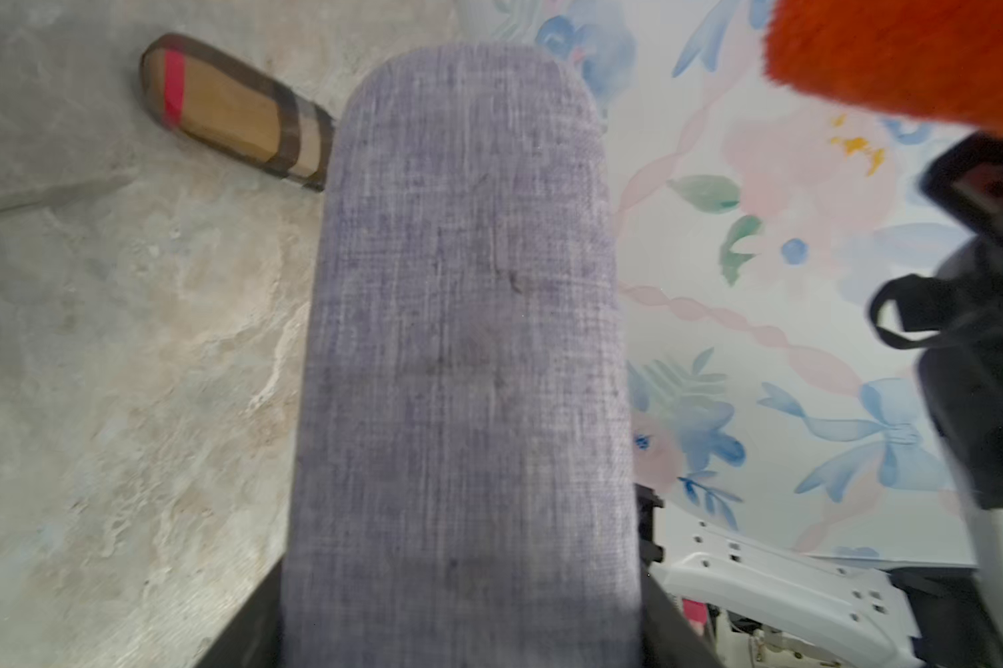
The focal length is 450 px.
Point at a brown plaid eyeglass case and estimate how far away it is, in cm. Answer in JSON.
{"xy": [212, 100], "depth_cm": 26.3}
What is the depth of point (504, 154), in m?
0.083
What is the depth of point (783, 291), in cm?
58.1
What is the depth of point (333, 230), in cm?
8.1
